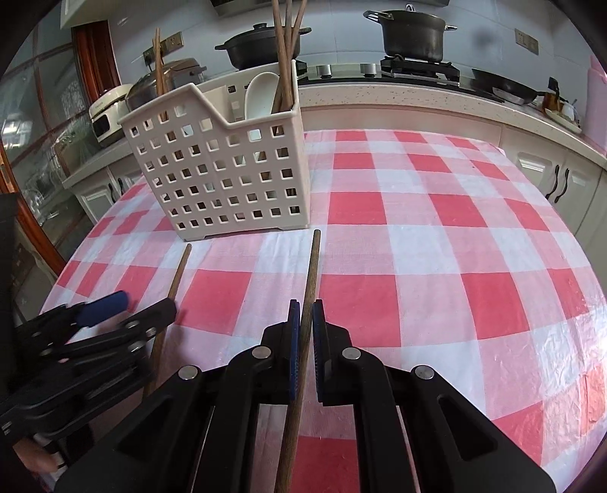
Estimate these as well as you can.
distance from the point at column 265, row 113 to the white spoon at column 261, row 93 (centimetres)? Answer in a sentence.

A straight line from the point at column 265, row 113 to the white spoon at column 261, row 93 would be 2.1 centimeters long.

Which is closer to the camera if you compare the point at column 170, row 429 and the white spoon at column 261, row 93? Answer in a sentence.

In the depth comparison of the point at column 170, row 429 and the white spoon at column 261, row 93, the closer one is the point at column 170, row 429.

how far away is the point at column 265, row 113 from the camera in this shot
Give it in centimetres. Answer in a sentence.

In camera coordinates, the point at column 265, row 113 has a depth of 18.8 centimeters.

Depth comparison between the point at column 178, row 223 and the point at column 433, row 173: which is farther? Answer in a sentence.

In this photo, of the point at column 178, row 223 and the point at column 433, row 173, the more distant one is the point at column 433, row 173.

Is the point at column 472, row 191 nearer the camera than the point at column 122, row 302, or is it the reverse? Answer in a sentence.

For the point at column 472, row 191 versus the point at column 122, row 302, closer to the camera is the point at column 122, row 302.

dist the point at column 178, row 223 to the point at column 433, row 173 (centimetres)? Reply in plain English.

Straight-line distance, the point at column 178, row 223 to the point at column 433, row 173: 31.4 centimeters.

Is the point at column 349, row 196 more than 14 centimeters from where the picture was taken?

Yes.

